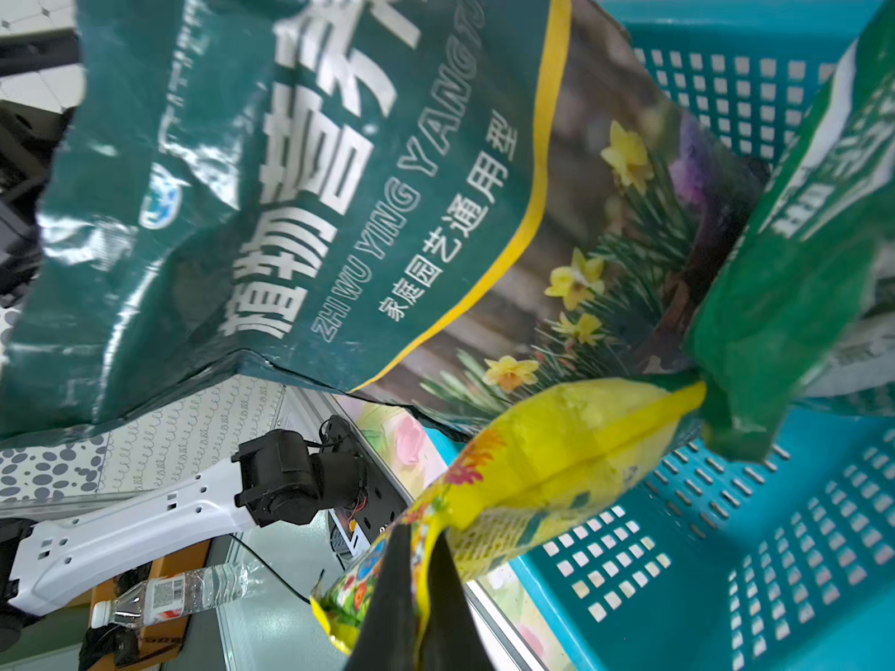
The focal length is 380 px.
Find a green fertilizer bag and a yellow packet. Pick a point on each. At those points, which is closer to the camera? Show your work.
Green fertilizer bag: pixel (411, 203), depth ~ 12.4 cm
Yellow packet: pixel (557, 457), depth ~ 9.3 cm
Depths: 9.3 < 12.4
Closer: yellow packet
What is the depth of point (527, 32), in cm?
12.2
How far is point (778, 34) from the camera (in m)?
0.152
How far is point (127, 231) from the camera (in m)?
0.116
